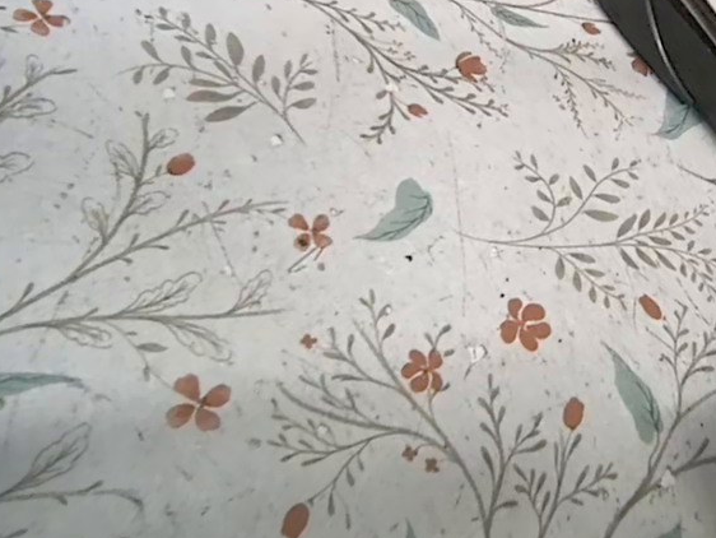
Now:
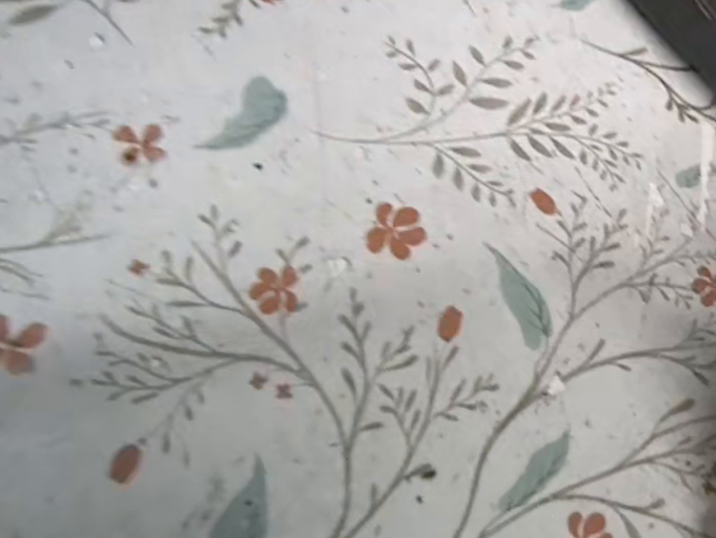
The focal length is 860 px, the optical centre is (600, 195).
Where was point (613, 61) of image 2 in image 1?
[705, 186]
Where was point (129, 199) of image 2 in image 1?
[301, 279]
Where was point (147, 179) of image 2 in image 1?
[316, 262]
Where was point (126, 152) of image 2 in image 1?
[300, 237]
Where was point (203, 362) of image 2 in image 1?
[362, 432]
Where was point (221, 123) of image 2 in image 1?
[377, 217]
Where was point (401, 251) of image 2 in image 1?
[530, 343]
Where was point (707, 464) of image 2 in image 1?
out of view
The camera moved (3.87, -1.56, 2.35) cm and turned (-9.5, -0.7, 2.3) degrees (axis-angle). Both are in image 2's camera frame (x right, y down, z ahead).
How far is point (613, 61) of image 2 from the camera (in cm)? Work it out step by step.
Match in image 1: (705, 186)
Lens distortion: small, but non-square pixels can throw off triangulation
Depth by eye ≈ 30.4 cm
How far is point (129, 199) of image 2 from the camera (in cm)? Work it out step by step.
Match in image 1: (301, 279)
Lens distortion: small
Corrected for the turn = (301, 279) rotated by (9.5, 0.7, -2.3) degrees = (314, 148)
Shift in x = 314 − 129 = 185 px
Pixels from centre = 314 − 600 = -286 px
Depth = (focal length × move right − pixels from centre × move ahead) ÷ shift = (860 × 3.87 − (-286) × 2.35) ÷ 185 = (3328.2 − (-672.1)) ÷ 185 = 4000.3 ÷ 185 = 21.6 cm
